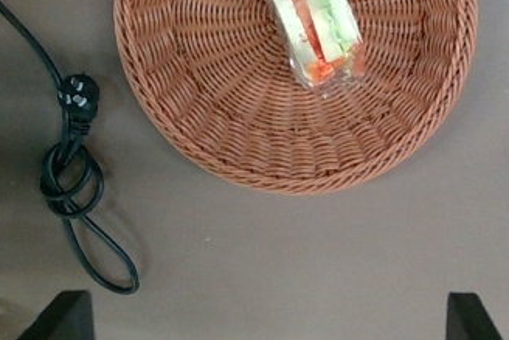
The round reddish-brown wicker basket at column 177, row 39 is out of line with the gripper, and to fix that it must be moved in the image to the right.
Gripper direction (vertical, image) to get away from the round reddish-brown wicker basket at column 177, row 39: down.
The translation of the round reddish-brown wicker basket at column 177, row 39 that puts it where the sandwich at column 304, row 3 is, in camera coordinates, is 12 cm right, 1 cm up and 10 cm back.
